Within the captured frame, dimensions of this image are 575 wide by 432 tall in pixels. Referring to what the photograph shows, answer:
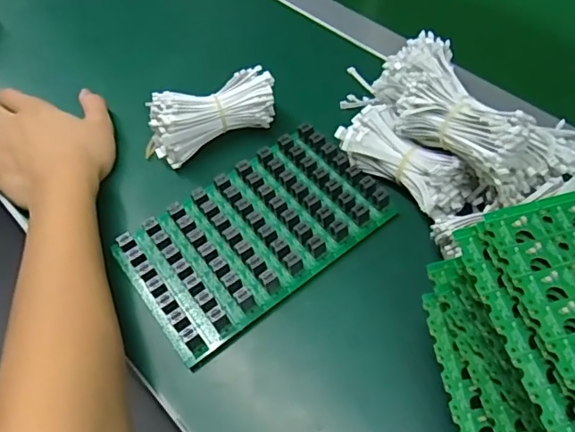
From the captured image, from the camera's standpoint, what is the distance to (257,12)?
0.616 metres

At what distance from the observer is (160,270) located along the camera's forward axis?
38.8 cm

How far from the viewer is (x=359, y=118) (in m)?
0.418

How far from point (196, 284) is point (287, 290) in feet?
0.211

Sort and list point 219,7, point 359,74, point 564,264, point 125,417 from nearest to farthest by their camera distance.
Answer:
point 564,264
point 125,417
point 359,74
point 219,7

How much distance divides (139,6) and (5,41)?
0.153 metres

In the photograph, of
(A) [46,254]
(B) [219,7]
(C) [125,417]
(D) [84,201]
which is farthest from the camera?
(B) [219,7]

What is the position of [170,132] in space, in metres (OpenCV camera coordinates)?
(-0.096, -0.069, 0.443)

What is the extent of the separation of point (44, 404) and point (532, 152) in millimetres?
344

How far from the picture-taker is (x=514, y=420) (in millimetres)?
258

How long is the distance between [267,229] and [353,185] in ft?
0.268

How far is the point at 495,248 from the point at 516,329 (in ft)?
0.130

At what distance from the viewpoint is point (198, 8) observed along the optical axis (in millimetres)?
642

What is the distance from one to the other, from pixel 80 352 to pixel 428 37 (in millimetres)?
368

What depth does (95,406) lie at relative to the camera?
0.937 feet

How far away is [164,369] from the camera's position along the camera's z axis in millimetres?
366

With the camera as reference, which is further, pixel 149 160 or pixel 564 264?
pixel 149 160

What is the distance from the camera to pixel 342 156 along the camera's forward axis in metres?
0.428

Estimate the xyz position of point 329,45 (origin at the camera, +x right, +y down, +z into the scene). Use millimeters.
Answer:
(45, -183, 558)

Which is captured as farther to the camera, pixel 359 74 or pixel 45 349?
pixel 359 74

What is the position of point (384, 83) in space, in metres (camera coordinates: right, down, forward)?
(0.085, -0.116, 0.450)

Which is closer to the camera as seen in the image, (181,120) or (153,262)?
(153,262)

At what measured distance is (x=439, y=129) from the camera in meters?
0.375
